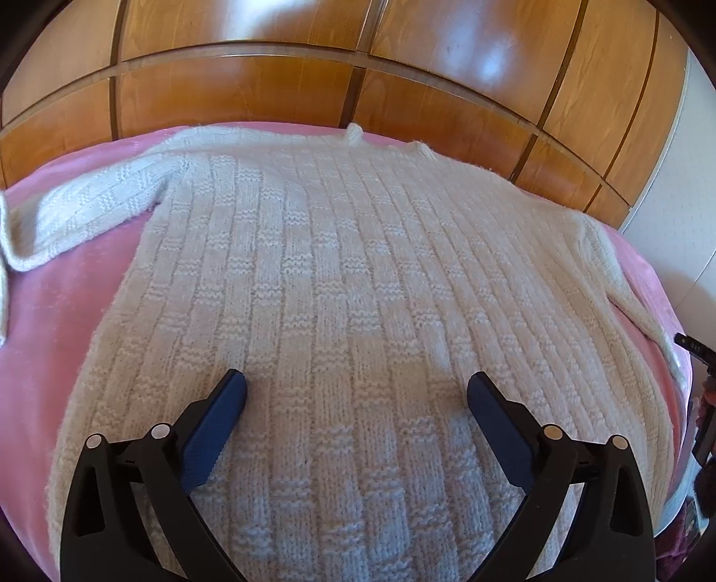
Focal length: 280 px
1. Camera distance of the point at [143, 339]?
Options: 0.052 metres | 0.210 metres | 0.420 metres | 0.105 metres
0.105 metres
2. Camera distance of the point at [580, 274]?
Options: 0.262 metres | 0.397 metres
0.262 metres
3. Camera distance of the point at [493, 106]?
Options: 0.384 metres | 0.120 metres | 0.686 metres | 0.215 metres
0.384 metres
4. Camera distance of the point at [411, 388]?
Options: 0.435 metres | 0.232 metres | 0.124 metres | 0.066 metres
0.124 metres
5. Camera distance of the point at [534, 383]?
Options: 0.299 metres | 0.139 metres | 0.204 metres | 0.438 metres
0.139 metres
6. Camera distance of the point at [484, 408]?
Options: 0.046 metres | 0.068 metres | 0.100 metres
0.100 metres
